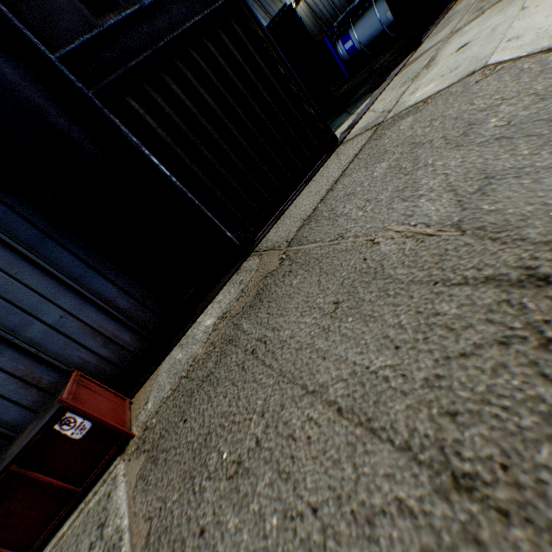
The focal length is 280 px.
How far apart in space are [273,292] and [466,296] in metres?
2.79

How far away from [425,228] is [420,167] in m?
1.36

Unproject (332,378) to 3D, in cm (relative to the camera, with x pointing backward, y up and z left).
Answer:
(-254, -94, -52)

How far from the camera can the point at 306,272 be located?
4250 mm

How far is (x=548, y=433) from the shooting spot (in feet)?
4.56

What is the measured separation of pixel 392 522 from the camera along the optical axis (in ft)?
5.12

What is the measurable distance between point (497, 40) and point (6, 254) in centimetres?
1005

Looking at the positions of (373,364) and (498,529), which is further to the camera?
(373,364)

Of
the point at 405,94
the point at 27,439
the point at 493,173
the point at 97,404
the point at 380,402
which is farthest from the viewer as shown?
the point at 405,94

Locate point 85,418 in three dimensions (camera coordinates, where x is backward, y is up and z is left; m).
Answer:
(-4.05, -2.10, 2.79)

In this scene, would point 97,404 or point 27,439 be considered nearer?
point 27,439

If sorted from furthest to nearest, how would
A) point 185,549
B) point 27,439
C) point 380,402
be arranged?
point 27,439 → point 185,549 → point 380,402

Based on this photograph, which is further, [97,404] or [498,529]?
[97,404]

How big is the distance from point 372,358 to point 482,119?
4.08 meters

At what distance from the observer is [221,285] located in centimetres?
649

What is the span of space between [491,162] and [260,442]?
4148mm

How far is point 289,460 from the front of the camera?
7.42 ft

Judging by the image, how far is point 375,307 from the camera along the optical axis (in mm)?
2775

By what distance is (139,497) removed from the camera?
325cm

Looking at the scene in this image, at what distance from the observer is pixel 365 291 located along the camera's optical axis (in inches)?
120

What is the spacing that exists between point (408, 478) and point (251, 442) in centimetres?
150

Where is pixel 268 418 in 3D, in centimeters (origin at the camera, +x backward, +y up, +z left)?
(-272, -141, 7)

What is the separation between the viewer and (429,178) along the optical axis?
383 cm
